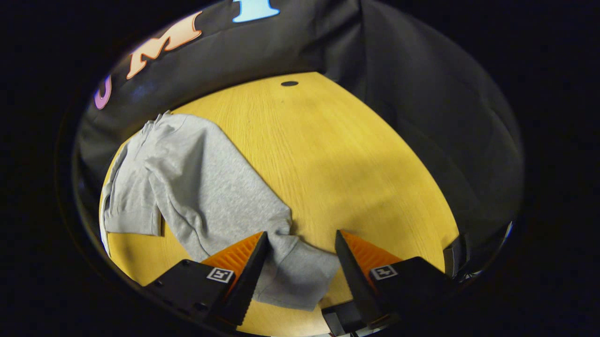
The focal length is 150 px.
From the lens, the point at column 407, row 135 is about 46.0 cm away.
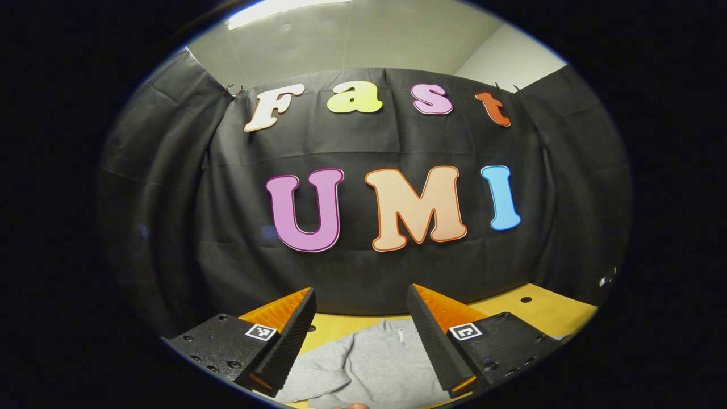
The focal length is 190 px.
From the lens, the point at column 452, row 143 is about 59.1 cm away.
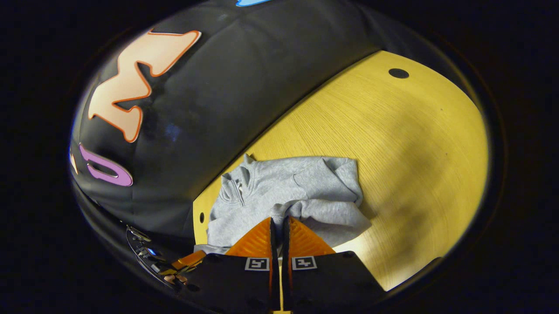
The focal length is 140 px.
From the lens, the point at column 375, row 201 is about 16.3 cm away.
